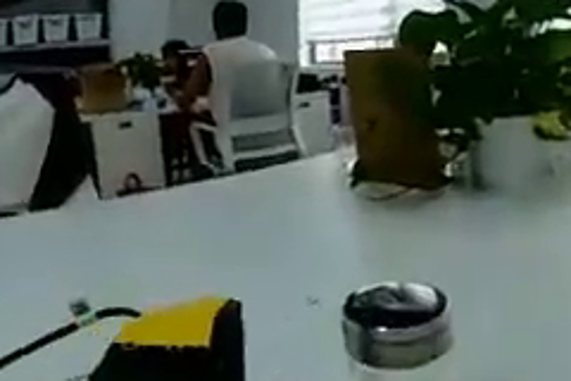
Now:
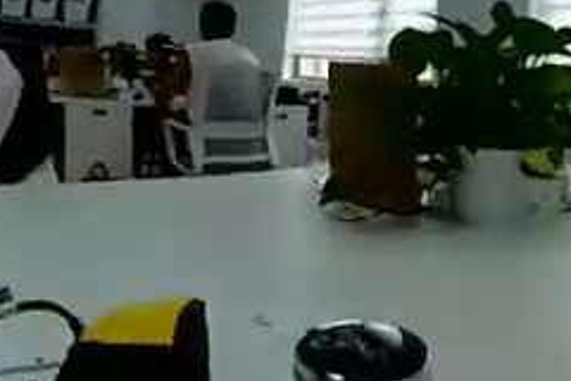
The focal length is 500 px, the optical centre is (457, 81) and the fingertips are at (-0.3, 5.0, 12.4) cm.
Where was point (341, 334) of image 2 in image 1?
[376, 295]
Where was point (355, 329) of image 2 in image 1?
[388, 290]
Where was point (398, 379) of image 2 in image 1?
[425, 322]
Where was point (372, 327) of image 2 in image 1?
[407, 287]
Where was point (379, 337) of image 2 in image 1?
[413, 295]
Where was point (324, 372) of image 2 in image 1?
[369, 325]
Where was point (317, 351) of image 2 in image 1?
[360, 309]
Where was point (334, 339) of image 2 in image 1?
[371, 299]
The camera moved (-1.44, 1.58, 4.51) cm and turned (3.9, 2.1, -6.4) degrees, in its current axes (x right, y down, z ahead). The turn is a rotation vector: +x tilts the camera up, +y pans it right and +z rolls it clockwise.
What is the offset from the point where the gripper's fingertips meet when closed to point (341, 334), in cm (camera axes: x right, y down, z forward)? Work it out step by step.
Match in image 1: (376, 295)
Lens distortion: too large to triangulate
Depth by eye ≈ 18.0 cm
Right of the camera ≈ -4.7 cm
Down from the camera ≈ 10.3 cm
Offset = (right, down, depth) − fingertips = (-4.7, 10.3, 18.0) − (-0.3, 5.0, 12.4) = (-4.4, 5.3, 5.6) cm
Between the fingers? no
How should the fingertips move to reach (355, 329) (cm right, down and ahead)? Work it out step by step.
Match in image 1: (388, 290)
Lens distortion: too large to triangulate
Depth by eye ≈ 18.4 cm
Right of the camera ≈ -4.2 cm
Down from the camera ≈ 10.2 cm
Offset = (right, down, depth) − fingertips = (-4.2, 10.2, 18.4) − (-0.3, 5.0, 12.4) = (-3.9, 5.2, 6.0) cm
Between the fingers? no
